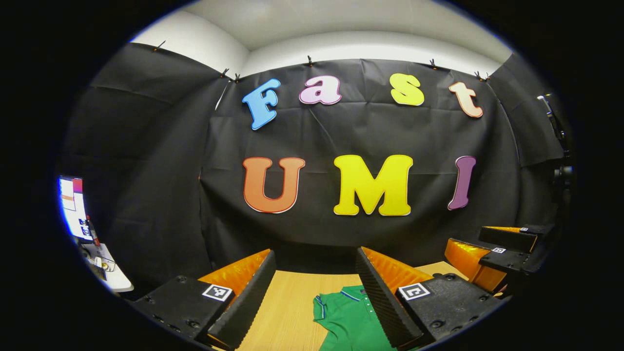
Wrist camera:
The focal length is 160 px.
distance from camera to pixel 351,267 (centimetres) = 58.8
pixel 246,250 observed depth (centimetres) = 64.5
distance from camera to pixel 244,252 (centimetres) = 64.4
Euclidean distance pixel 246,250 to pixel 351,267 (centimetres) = 51.4
